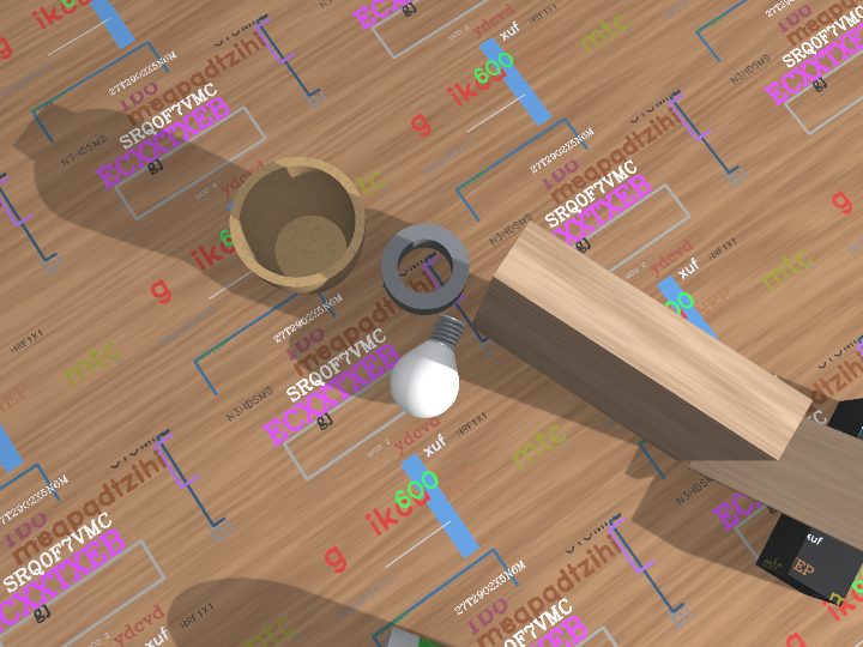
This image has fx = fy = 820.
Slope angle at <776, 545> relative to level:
90°
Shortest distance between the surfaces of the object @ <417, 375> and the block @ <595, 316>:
0.2 inches
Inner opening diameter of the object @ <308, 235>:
2.4 inches
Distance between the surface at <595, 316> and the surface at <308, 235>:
8.0 inches
